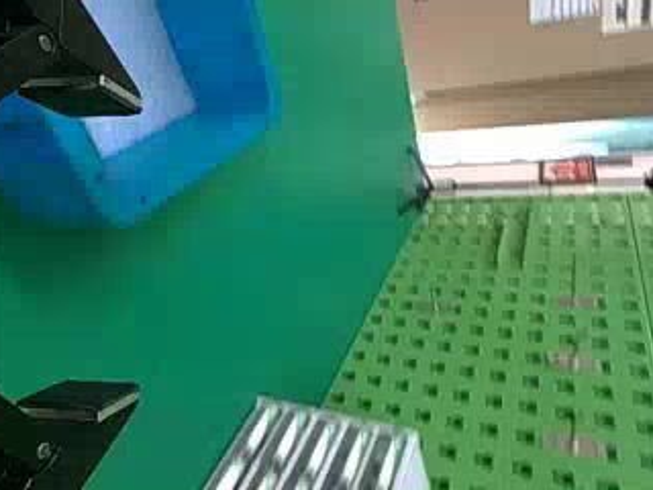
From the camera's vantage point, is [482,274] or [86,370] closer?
[86,370]

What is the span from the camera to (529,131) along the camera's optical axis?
2.338 m

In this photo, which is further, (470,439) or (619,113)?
(619,113)

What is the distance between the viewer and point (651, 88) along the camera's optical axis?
207.3 cm

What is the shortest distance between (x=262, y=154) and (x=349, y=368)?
427 mm

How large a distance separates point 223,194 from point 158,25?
188mm

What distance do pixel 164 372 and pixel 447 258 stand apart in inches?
28.23

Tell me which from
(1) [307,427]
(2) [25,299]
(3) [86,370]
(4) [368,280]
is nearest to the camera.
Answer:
(2) [25,299]

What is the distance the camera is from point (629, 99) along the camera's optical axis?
82.49 inches

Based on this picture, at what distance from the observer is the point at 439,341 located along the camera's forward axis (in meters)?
0.802

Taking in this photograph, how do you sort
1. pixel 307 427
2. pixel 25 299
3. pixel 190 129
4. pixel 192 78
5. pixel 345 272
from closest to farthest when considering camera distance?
pixel 25 299
pixel 190 129
pixel 192 78
pixel 307 427
pixel 345 272

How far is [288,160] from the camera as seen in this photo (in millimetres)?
649

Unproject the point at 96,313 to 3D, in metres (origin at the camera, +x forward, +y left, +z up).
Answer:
(0.396, 0.204, -0.061)

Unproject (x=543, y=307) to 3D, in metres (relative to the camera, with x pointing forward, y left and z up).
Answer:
(0.806, -0.406, -0.116)

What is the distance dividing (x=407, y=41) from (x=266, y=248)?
2197 mm

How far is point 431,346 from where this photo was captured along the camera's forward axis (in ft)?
2.630

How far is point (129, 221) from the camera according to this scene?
299 millimetres

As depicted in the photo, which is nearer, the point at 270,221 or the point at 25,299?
the point at 25,299

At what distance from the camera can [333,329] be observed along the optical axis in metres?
0.789

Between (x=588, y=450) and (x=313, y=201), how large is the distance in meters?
0.529

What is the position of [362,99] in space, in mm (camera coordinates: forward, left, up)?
(867, -71, 287)

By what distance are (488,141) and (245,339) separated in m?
2.233

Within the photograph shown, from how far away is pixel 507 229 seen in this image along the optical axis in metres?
1.033
